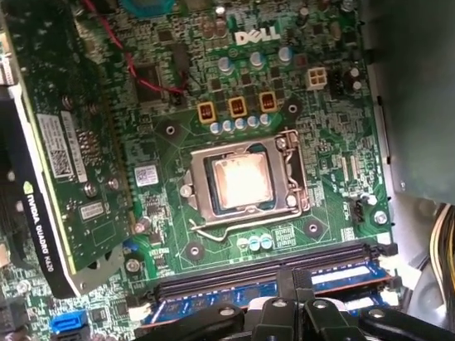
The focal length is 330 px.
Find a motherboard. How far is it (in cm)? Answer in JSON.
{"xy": [197, 111], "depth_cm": 19.7}
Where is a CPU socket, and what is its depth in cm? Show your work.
Location: (247, 183)
Endpoints: (186, 199), (304, 174)
Size in pixels = sqrt((304 - 186)^2 + (199 - 174)^2) = 121 px
Real size: about 7.3 cm
Distance from the camera = focal length * real size / size in pixels = 330 * 7.3 / 121 = 19.9 cm
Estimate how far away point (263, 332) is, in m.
0.09
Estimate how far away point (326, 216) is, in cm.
20.6
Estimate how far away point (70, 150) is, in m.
0.14
